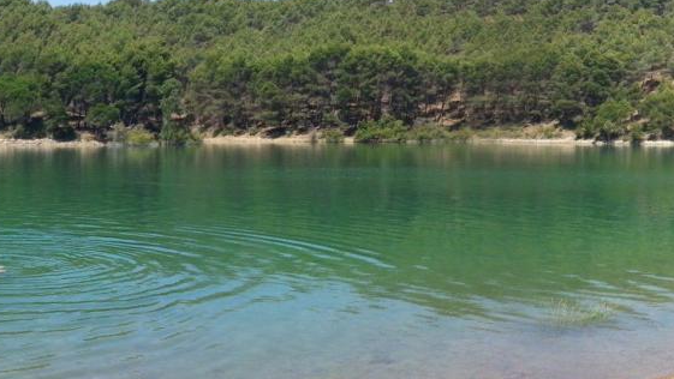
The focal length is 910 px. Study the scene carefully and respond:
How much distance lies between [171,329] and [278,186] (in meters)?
36.3

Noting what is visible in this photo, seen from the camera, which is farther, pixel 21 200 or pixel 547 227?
pixel 21 200

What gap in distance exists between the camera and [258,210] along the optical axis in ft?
131

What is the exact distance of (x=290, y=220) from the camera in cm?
3644

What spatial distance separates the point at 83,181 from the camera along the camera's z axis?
57700mm

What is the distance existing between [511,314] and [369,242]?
11.1m

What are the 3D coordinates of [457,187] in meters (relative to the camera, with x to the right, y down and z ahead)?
(7.00, -0.11, 53.79)

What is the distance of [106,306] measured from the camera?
19.5 metres

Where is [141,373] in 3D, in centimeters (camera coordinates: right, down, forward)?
(-316, 297, 1459)

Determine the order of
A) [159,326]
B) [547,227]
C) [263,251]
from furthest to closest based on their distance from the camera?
[547,227] > [263,251] > [159,326]

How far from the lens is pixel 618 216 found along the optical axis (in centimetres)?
3944

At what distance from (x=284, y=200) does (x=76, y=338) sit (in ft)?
92.7

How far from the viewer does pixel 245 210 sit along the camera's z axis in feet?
131

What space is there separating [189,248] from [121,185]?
27.5m

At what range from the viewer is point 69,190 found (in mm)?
50723

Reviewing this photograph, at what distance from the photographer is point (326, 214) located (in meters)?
39.0

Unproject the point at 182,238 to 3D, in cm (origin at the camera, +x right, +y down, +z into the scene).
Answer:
(-525, 165, 3069)

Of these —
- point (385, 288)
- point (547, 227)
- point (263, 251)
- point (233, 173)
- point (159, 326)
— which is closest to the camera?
point (159, 326)

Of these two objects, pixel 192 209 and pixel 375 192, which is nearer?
pixel 192 209

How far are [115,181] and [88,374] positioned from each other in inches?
1750

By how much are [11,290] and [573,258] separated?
1615 centimetres

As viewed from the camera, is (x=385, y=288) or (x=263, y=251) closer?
(x=385, y=288)

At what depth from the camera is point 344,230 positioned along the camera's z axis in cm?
3342
